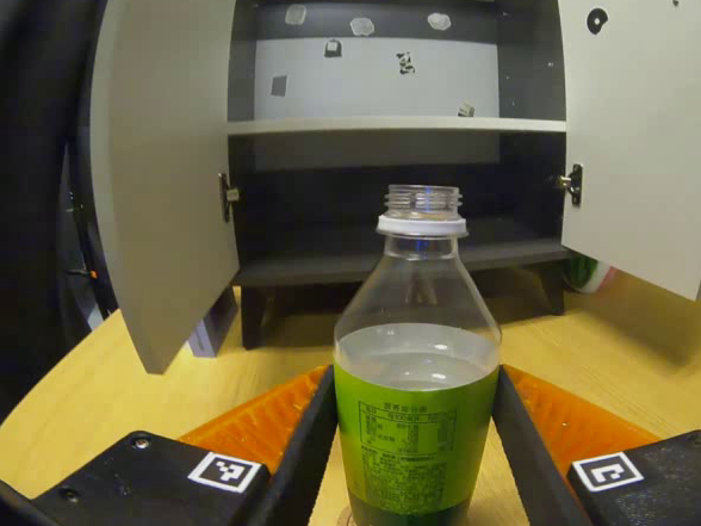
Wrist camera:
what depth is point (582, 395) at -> 33.5 centimeters
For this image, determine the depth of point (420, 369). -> 11.6 centimeters
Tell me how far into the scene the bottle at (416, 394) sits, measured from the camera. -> 11.3 centimeters
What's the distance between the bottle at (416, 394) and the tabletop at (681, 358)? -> 45.9 centimeters
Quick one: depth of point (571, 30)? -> 35.5 centimeters
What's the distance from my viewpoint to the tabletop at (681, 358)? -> 33.6 centimeters
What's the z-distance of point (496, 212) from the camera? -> 66.7 centimeters
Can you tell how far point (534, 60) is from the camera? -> 47.7 centimeters
